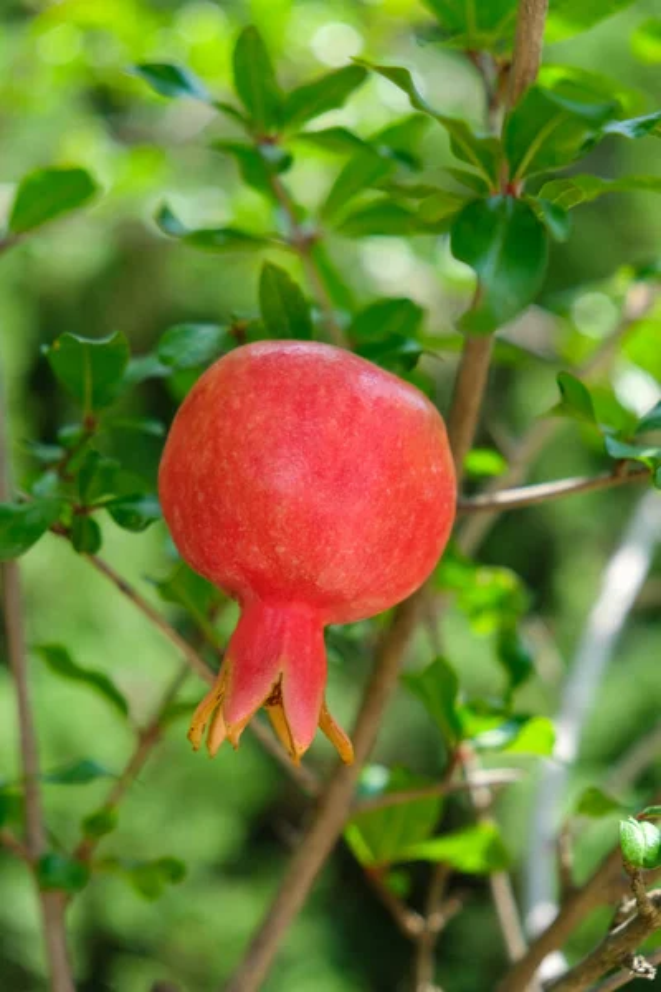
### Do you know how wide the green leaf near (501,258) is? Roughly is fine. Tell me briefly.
21 mm

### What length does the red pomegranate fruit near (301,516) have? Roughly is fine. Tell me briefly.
92 mm or so.

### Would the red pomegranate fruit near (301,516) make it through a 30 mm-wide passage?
No

